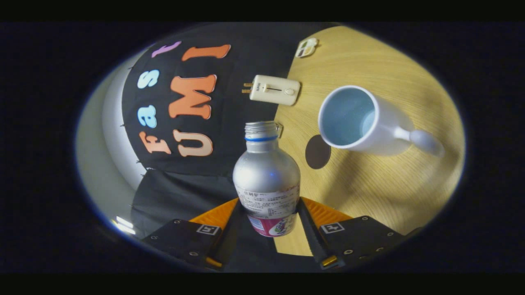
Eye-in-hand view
<question>Any idea how wide the silver metal bottle located at [267, 176] is, in cm?</question>
<answer>about 5.7 cm</answer>
<question>How far away from the viewer does the silver metal bottle located at [267, 176] sit, in cm?</question>
<answer>about 9.8 cm</answer>
<question>Which is the closer of the two, the cream plug-in timer switch located at [274, 90] or the round dark brown coaster located at [318, 152]?</question>
<answer>the round dark brown coaster</answer>
<question>How much distance lies between the round dark brown coaster located at [318, 152] and the cream plug-in timer switch located at [274, 90], point to point, in cm?</question>
<answer>about 26.9 cm</answer>
<question>Find the real distance, not the image one, between the white cup located at [355, 119] and the silver metal bottle located at [267, 176]. Give it in cm.</question>
<answer>about 15.6 cm</answer>
